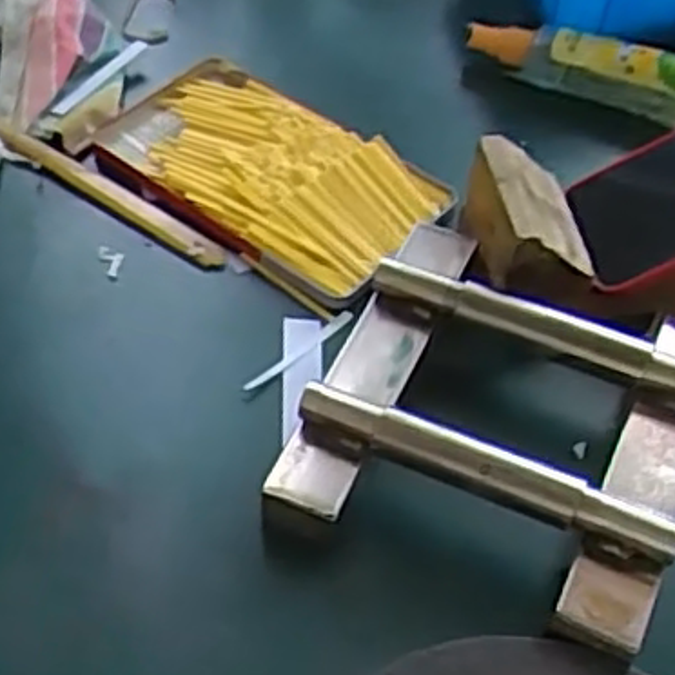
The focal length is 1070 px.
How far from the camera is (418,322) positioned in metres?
0.564

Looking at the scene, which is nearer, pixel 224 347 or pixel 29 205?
pixel 224 347

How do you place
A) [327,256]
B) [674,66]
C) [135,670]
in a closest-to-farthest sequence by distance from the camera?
[135,670]
[327,256]
[674,66]

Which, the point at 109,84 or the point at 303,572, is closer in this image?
the point at 303,572

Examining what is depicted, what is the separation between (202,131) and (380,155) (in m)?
0.110

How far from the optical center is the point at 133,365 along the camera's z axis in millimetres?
565

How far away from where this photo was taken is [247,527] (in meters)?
0.504

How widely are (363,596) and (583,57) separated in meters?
0.402

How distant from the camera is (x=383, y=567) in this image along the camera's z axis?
486mm

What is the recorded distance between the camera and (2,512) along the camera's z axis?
1.629ft

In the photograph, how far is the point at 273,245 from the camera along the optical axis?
613 millimetres

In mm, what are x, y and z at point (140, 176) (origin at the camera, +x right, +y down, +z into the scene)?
(-118, -95, 641)

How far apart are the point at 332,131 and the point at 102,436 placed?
9.95 inches

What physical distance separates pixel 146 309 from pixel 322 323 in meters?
0.097

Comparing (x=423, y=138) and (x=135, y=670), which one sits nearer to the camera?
(x=135, y=670)

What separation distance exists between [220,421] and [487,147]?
20.5 centimetres

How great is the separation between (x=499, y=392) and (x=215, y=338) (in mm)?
154

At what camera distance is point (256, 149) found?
2.147 ft

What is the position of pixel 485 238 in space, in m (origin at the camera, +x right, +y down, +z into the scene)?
(0.079, -0.053, 0.596)

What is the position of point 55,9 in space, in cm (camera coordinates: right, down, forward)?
(-19.0, -21.9, 72.1)

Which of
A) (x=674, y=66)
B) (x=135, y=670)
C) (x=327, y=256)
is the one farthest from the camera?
(x=674, y=66)

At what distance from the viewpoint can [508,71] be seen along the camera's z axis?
2.429 ft

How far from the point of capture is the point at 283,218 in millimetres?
619
